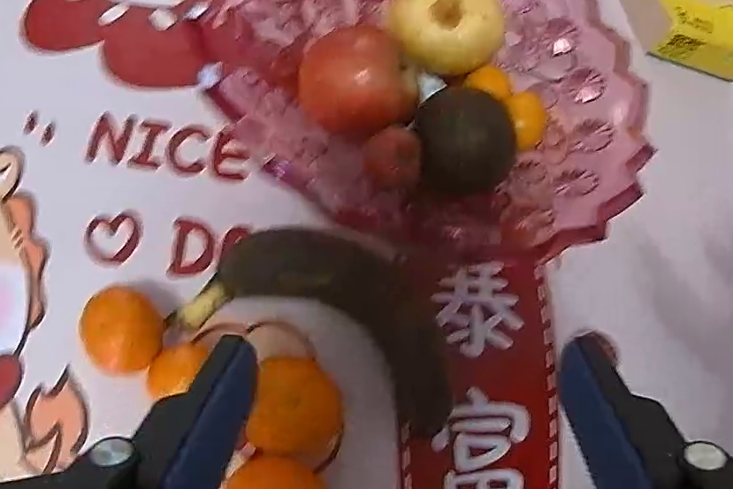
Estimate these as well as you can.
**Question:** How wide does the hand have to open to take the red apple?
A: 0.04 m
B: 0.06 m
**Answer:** B

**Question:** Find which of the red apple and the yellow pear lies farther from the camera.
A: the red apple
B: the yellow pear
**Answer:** B

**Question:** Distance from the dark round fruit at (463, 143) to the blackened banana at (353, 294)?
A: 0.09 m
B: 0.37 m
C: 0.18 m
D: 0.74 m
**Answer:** A

